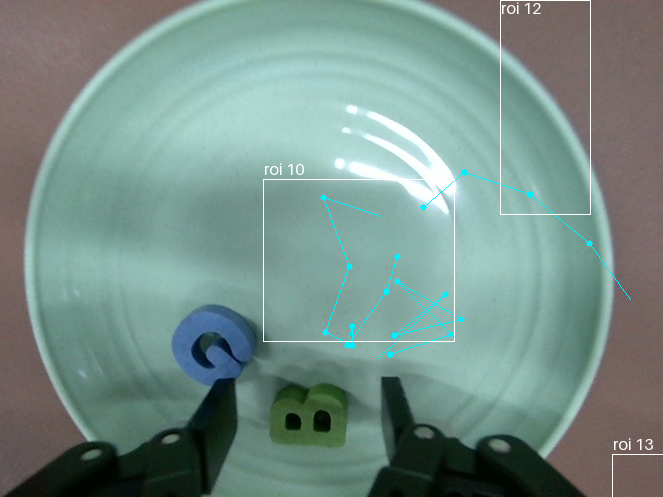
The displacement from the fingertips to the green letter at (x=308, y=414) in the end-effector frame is 0.1 cm right, 0.2 cm down and 1.1 cm back.
